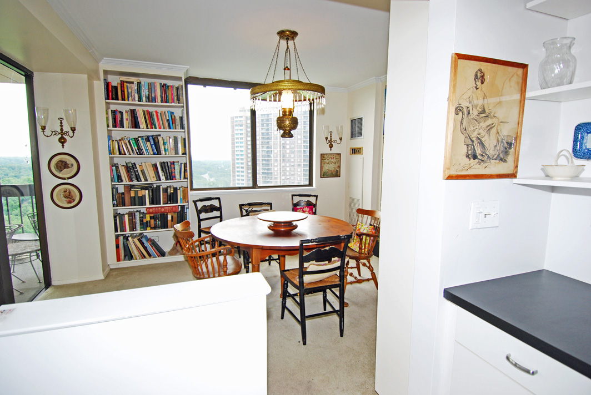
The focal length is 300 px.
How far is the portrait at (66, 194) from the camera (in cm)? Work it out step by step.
Edges: (50, 195), (82, 195)
Real size ≈ 33.3 cm
Size in the image = 82 − 50 = 32 px
Distance from the camera = focal length × real size / size in the image = 300 × 33.3 / 32 = 312.2 cm
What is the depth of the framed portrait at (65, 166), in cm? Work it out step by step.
Edges: (47, 166), (79, 166)
Real size ≈ 33.2 cm
Size in the image = 79 − 47 = 32 px
Distance from the camera = focal length × real size / size in the image = 300 × 33.2 / 32 = 311.2 cm
